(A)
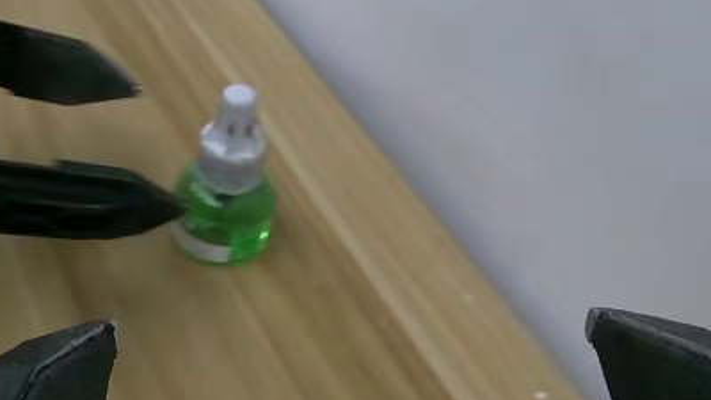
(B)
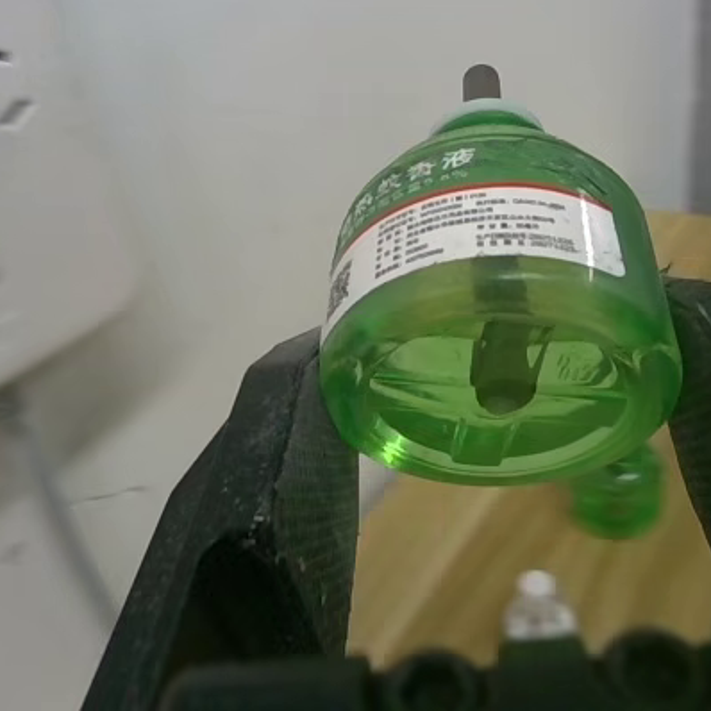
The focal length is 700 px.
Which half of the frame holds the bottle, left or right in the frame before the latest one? Left
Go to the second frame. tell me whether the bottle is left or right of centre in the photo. Right
